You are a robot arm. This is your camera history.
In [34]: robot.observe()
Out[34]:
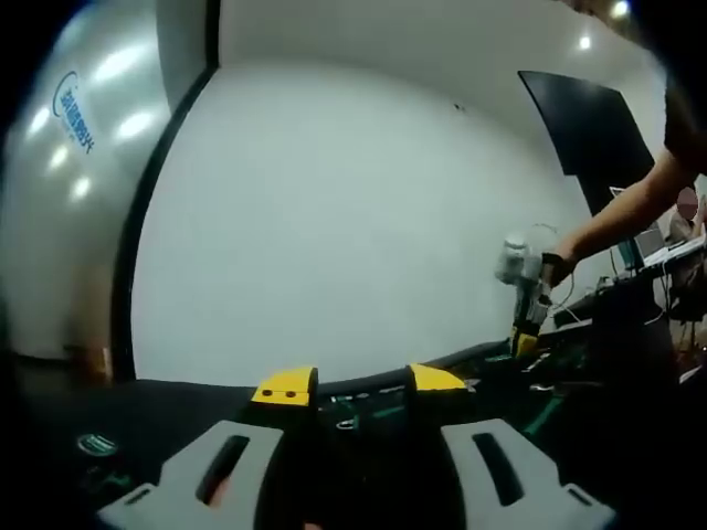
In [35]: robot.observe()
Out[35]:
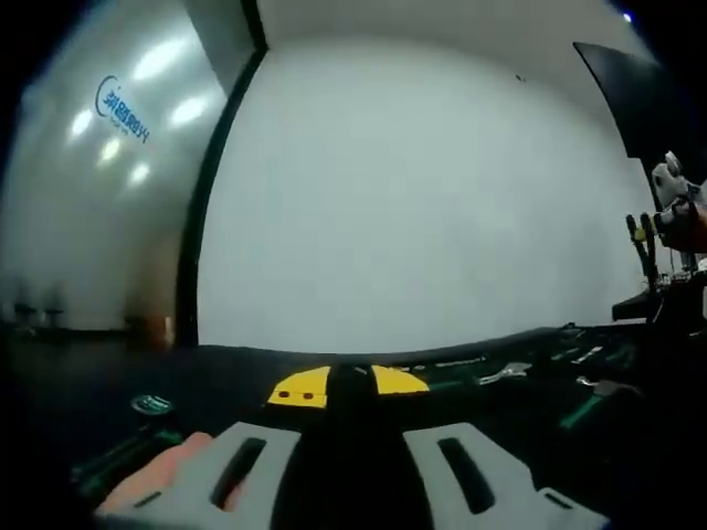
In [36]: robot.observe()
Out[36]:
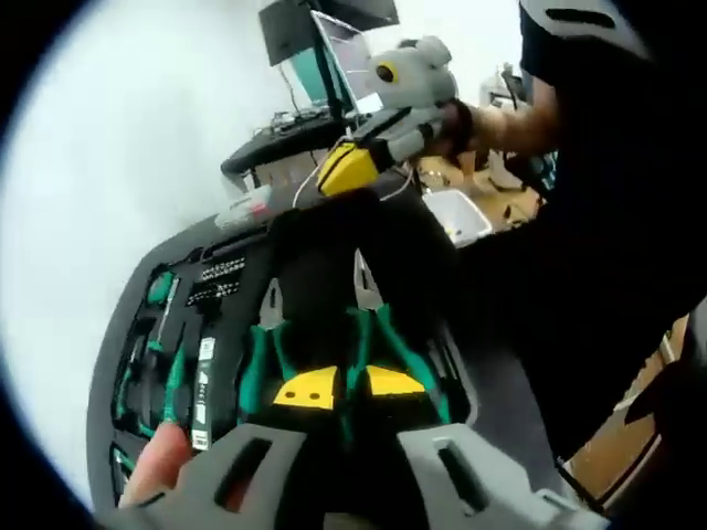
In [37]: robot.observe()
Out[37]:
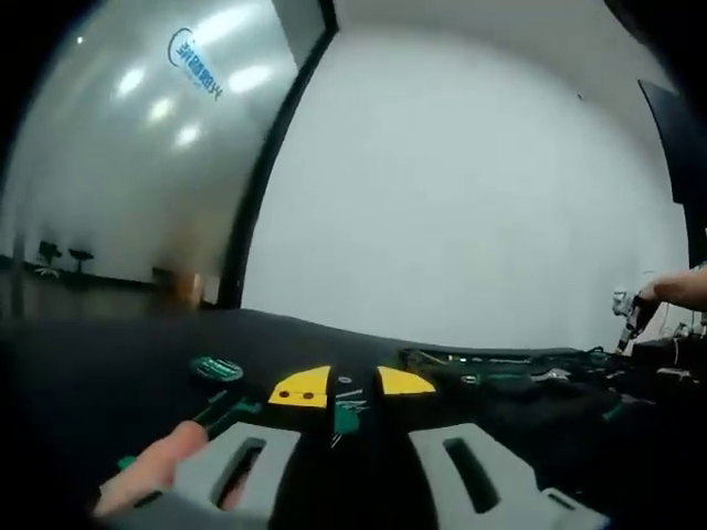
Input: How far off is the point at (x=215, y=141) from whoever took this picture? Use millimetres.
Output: The range from the camera to the point at (x=215, y=141) is 480 millimeters.
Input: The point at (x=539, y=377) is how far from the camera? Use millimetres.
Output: The distance from the camera to the point at (x=539, y=377) is 222 millimeters.
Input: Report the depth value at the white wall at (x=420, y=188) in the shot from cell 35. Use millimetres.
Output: The white wall at (x=420, y=188) in the shot from cell 35 appears at a camera distance of 735 millimeters.
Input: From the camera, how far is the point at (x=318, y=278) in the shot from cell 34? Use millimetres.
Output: In camera coordinates, the point at (x=318, y=278) in the shot from cell 34 has a depth of 679 millimeters.
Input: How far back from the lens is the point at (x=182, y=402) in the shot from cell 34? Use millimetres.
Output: The distance between the camera and the point at (x=182, y=402) in the shot from cell 34 comes out to 273 millimeters.
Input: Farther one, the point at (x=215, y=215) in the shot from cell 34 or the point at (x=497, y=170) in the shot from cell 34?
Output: Between the point at (x=215, y=215) in the shot from cell 34 and the point at (x=497, y=170) in the shot from cell 34, the greater distance from the camera belongs to the point at (x=497, y=170) in the shot from cell 34.
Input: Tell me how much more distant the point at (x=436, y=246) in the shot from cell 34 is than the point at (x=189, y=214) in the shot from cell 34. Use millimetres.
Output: With the point at (x=189, y=214) in the shot from cell 34 set to zero depth, the point at (x=436, y=246) in the shot from cell 34 sits at 262 millimeters.
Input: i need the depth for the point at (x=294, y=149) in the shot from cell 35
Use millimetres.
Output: The picture puts the point at (x=294, y=149) in the shot from cell 35 at a depth of 743 millimeters.
